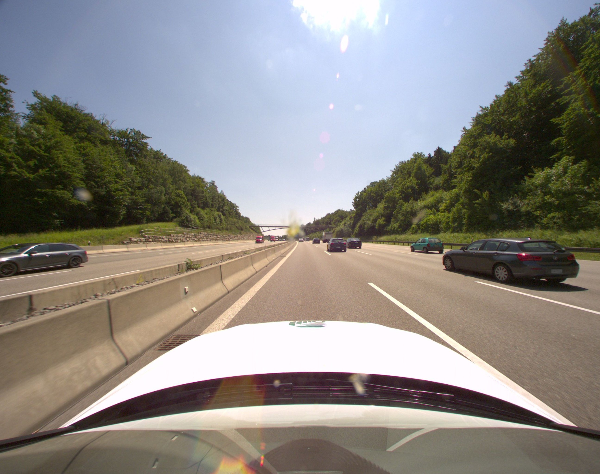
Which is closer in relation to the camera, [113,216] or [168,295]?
[168,295]

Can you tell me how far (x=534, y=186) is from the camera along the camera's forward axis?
83.0 feet

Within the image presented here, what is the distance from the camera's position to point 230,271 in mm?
6934

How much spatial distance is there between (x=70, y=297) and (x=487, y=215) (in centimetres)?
3793

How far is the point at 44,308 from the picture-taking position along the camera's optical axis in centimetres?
320

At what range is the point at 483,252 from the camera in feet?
26.4

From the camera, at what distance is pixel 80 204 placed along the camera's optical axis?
31.9 metres

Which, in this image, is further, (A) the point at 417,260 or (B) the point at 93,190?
(B) the point at 93,190

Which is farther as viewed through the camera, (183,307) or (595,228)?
(595,228)

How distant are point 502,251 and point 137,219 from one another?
58393 millimetres

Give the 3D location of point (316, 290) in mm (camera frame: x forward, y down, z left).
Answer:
(6460, 1555, -362)

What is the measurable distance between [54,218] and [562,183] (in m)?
60.2

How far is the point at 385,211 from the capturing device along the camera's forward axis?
236 feet

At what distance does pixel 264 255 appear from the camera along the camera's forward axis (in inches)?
498

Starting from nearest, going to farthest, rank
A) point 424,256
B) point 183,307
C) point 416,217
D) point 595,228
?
point 183,307
point 424,256
point 595,228
point 416,217

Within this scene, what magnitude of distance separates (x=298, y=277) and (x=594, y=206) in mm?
25216

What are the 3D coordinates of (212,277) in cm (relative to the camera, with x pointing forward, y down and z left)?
(560, 103, 229)

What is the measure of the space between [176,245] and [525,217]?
164 feet

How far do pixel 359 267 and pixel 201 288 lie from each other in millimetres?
7957

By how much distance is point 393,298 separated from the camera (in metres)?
5.46

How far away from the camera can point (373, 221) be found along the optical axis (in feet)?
237

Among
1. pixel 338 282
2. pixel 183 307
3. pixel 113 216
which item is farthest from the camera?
pixel 113 216

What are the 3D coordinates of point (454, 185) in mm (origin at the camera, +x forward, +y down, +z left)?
(57286, -12661, -38224)
